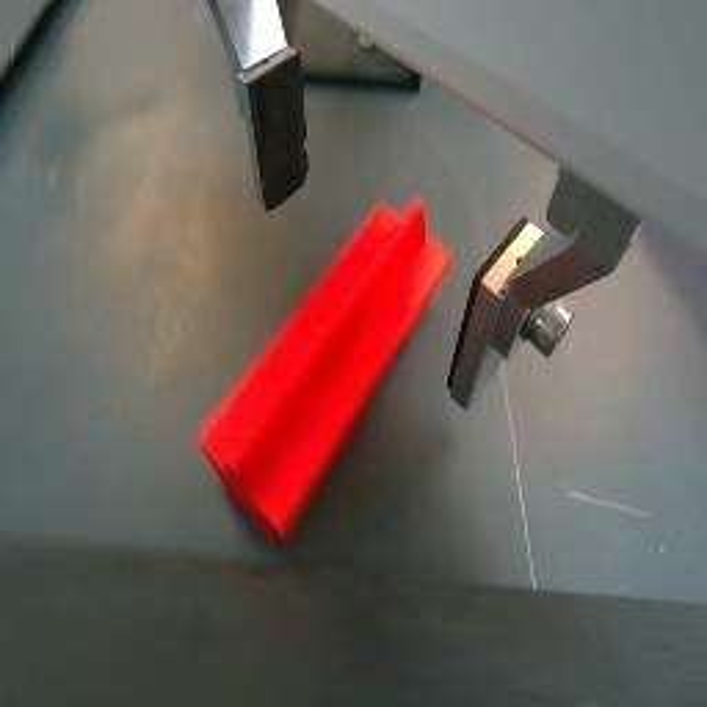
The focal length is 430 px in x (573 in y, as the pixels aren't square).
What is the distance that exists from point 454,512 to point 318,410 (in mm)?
54

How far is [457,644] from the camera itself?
107 mm

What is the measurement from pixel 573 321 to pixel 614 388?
0.087ft

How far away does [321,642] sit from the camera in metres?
0.104

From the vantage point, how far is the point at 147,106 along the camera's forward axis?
0.235 meters

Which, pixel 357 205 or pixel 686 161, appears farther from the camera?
pixel 357 205

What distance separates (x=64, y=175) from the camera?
21.0cm

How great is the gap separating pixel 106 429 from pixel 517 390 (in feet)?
0.509

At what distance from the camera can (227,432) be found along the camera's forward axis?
0.129 metres

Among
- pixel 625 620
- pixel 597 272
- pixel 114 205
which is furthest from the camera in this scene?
pixel 114 205

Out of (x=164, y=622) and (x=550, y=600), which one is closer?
(x=164, y=622)

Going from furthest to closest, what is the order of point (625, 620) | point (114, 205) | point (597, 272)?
point (114, 205), point (625, 620), point (597, 272)

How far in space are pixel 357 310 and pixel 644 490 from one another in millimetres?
115

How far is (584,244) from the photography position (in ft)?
0.286

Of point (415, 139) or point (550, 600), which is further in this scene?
point (415, 139)

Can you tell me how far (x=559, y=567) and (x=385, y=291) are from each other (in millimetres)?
90

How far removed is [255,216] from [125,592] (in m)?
0.133

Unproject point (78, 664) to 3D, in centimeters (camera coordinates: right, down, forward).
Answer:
(-5.7, 5.0, 9.1)

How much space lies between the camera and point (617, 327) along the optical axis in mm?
185

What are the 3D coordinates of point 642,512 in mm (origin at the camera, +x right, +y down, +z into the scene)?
(104, 42, 150)

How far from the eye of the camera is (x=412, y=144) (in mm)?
231

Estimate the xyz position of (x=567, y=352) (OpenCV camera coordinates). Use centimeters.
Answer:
(9.2, 0.0, 17.8)

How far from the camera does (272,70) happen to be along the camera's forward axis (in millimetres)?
139
